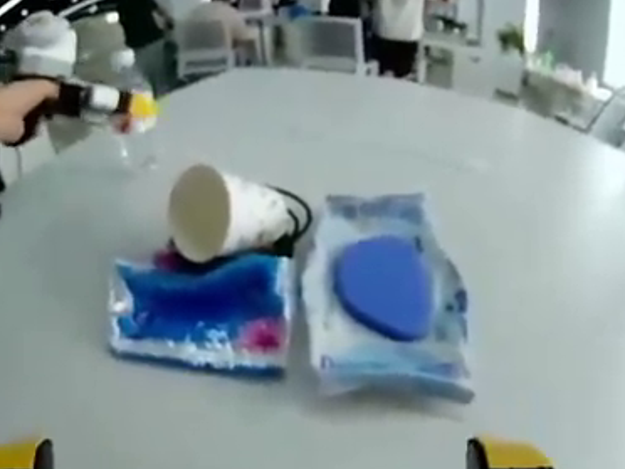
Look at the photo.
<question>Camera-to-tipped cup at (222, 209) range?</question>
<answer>Maybe 9.5 inches.</answer>
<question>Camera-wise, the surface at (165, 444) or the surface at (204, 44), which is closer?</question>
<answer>It looks like the surface at (165, 444) is nearer.</answer>
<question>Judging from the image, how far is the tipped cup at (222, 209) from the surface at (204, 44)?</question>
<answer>I'd say 118.1 inches.</answer>
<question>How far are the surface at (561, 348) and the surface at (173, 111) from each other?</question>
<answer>roughly 30.5 inches</answer>
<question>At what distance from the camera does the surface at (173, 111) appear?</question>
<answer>27.7 inches.</answer>
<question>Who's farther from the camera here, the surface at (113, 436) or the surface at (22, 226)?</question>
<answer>The surface at (22, 226) lies farther out.</answer>
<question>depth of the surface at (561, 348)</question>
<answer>I'd estimate 9.0 inches.</answer>
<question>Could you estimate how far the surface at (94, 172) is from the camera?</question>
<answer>Looks like 18.6 inches.</answer>
